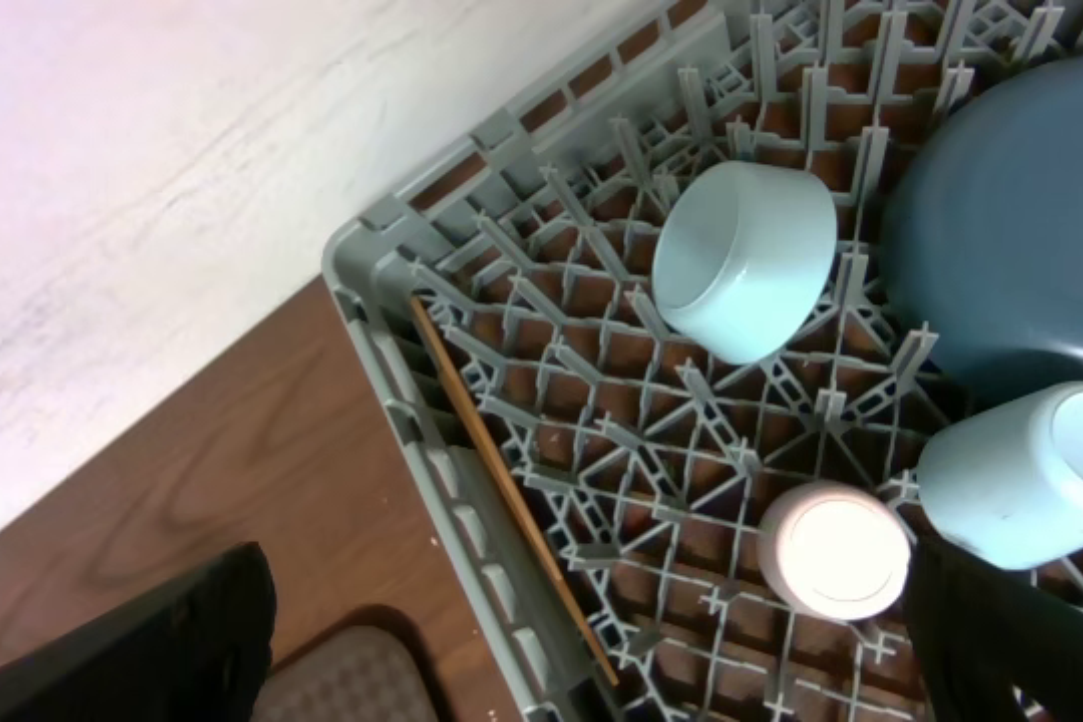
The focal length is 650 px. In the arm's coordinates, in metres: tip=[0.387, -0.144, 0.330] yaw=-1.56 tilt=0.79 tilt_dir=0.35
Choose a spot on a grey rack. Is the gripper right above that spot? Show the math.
Grey rack: pixel (813, 83)
Going straight down, the gripper lands at: (749, 574)
Error right in the picture: about 0.064 m
Error up in the picture: about 0.275 m
Picture right, in the arm's axes = (cos(yaw), sin(yaw)) = (cos(-1.56), sin(-1.56)) = (0.011, -1.000)
Picture up, in the arm's axes = (-sin(yaw), cos(yaw)) = (1.000, 0.011)
Move = error right * picture right + error up * picture up = 0.064 * (0.011, -1.000) + 0.275 * (1.000, 0.011) = (0.276, -0.061) m
New position = tip + move = (0.387, -0.144) + (0.276, -0.061) = (0.663, -0.205) m
Distance to move = sqrt(0.276^2 + (-0.061)^2) = 0.283 m
Lined up (within 0.02 m)? 0.283 >= 0.02, so no
